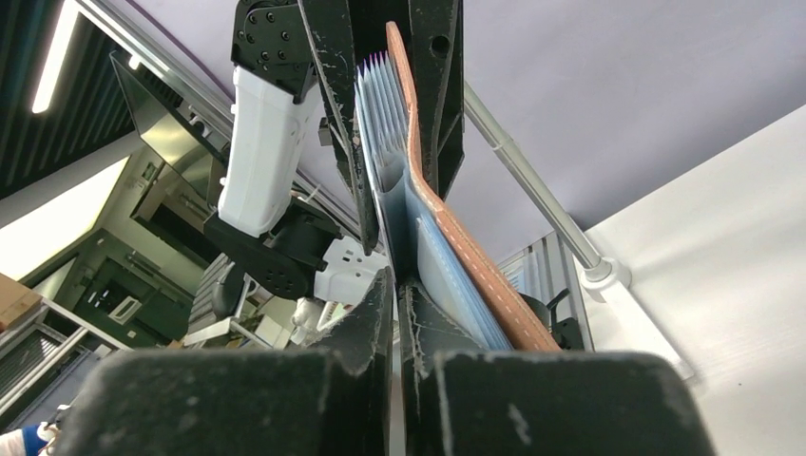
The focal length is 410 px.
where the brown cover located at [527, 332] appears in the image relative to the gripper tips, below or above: Below.
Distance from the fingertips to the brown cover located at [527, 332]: 7.4 cm.
